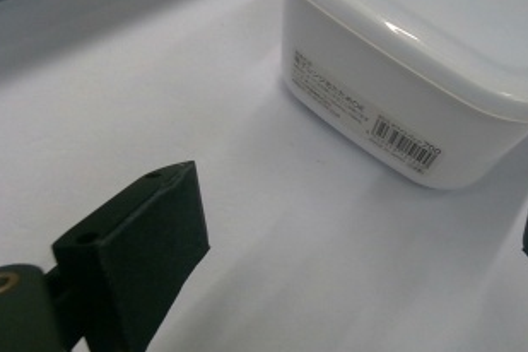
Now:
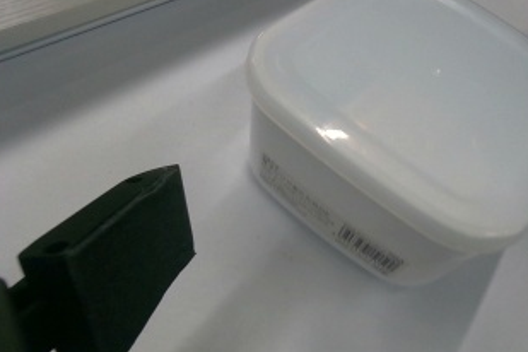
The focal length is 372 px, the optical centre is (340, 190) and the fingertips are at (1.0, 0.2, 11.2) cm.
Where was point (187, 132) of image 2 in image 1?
[219, 51]
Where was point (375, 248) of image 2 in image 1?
[410, 140]
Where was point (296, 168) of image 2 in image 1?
[329, 58]
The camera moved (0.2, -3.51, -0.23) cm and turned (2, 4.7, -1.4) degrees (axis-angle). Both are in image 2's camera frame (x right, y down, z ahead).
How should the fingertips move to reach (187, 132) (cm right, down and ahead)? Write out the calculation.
Same point in image 1: (219, 51)
Lens distortion: small
Corrected for the turn = (219, 51) rotated by (-2, -4.7, 1.4) degrees = (189, 58)
Parallax in y = 58 - 132 = -74 px
Pixels from centre = 58 - 190 = -132 px
Depth = (focal length × move down - pixels from centre × move ahead) / parallax = (372 × (-3.51) - (-132) × (-0.23)) / (-74) = (-1305.72 - 30.36) / (-74) = -1336.08 / (-74) = 18.1 cm
Right of the camera = (x - centre x) × depth / focal length = (187 - 340) × 18.1 / 372 = -7.4 cm
Down from the camera = (y - centre y) × depth / focal length = (132 - 190) × 18.1 / 372 = -2.8 cm
From the fingertips = (right, down, depth) - fingertips = (-7.4, -2.8, 18.1) - (1.0, 0.2, 11.2) = (-8.4, -3.0, 6.9) cm
Between the fingers? no
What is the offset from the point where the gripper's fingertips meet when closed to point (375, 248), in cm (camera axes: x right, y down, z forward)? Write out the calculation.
Same point in image 1: (410, 140)
Lens distortion: small
Corrected for the turn = (410, 140) rotated by (-2, -4.7, 1.4) degrees = (380, 155)
Parallax in y = 155 - 248 = -93 px
Pixels from centre = 155 - 190 = -35 px
Depth = (focal length × move down - pixels from centre × move ahead) / parallax = (372 × (-3.51) - (-35) × (-0.23)) / (-93) = (-1305.72 - 8.05) / (-93) = -1313.77 / (-93) = 14.1 cm
Right of the camera = (x - centre x) × depth / focal length = (375 - 340) × 14.1 / 372 = 1.3 cm
Down from the camera = (y - centre y) × depth / focal length = (248 - 190) × 14.1 / 372 = 2.2 cm
From the fingertips = (right, down, depth) - fingertips = (1.3, 2.2, 14.1) - (1.0, 0.2, 11.2) = (0.3, 2.0, 2.9) cm
Between the fingers? no
